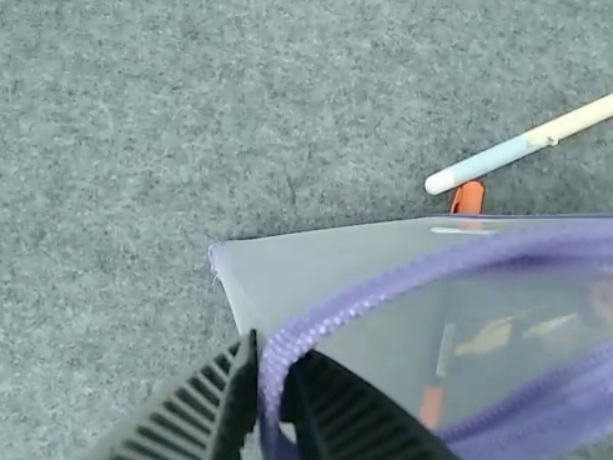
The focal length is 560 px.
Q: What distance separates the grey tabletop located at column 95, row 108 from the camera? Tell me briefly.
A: Around 32.9 centimetres.
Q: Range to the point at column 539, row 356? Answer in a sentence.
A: The camera is 26.0 centimetres from the point at column 539, row 356.
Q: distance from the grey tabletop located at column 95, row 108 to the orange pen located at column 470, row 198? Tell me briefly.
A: Just about 21.9 centimetres.
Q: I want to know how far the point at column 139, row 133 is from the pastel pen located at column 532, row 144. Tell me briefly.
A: Estimated: 22.3 centimetres.
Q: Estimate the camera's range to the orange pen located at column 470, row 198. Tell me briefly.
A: 31.3 centimetres.
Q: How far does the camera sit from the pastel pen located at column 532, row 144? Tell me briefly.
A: 32.1 centimetres or so.
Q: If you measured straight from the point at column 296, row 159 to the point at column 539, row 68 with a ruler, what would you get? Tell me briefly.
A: approx 15.7 centimetres
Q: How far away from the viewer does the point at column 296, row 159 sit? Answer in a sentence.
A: I'd estimate 32.4 centimetres.
